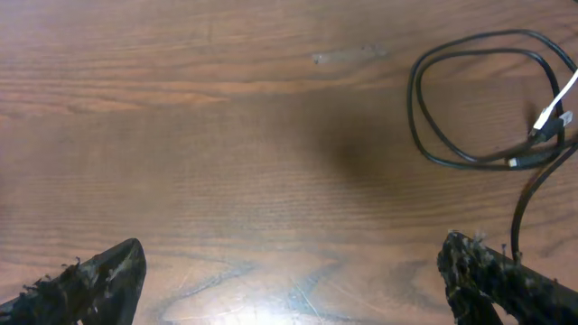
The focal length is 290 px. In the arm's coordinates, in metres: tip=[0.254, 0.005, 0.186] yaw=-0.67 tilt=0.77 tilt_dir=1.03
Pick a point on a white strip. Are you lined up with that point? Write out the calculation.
White strip: pixel (545, 116)
Where the gripper would land if lowered vertically: (311, 265)
Offset right in the image: about 0.227 m
Offset up in the image: about 0.138 m
Image right, in the arm's axes = (cos(yaw), sin(yaw)) = (cos(-0.67), sin(-0.67)) = (0.784, -0.621)
Image up, in the arm's axes = (-sin(yaw), cos(yaw)) = (0.621, 0.784)
Move = offset right * image right + offset up * image up = 0.227 * (0.784, -0.621) + 0.138 * (0.621, 0.784) = (0.264, -0.033) m
Goal = tip + move = (0.254, 0.005) + (0.264, -0.033) = (0.518, -0.028) m
Length of the move = sqrt(0.264^2 + (-0.033)^2) = 0.266 m
Lined up (within 0.02 m)? 0.266 >= 0.02, so no
